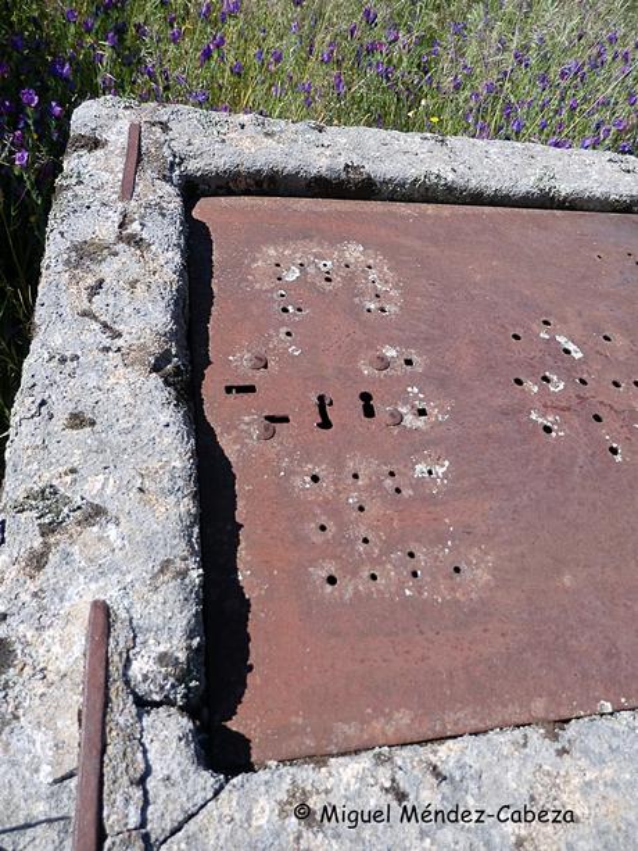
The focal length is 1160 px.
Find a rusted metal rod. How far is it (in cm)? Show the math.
Position in the image: (131, 161)
Endpoints: (125, 200), (136, 124)
Size in pixels = sqrt((136 - 125)**2 + (200 - 124)**2) = 77 px
True size ~ 13.0 cm
Depth = focal length * true size / size in pixels = 1160 * 13.0 / 77 = 195.8 cm
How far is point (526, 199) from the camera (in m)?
2.147
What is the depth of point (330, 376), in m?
1.761
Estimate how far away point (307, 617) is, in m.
1.521
